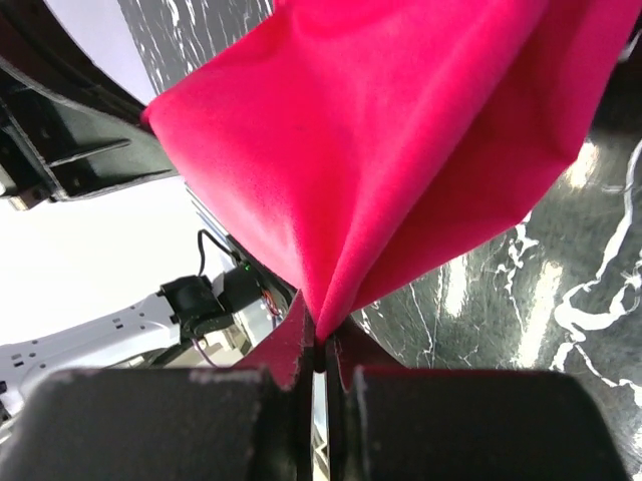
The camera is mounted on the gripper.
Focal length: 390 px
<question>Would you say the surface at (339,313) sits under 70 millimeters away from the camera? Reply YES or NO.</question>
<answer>NO</answer>
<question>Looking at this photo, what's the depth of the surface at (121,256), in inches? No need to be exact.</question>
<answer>32 inches</answer>
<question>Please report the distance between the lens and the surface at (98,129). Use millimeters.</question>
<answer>206 millimeters</answer>
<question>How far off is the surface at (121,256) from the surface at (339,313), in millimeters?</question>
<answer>823 millimeters</answer>
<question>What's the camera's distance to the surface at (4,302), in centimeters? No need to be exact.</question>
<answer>71 centimeters</answer>
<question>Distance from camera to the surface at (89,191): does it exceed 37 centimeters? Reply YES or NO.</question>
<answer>NO</answer>
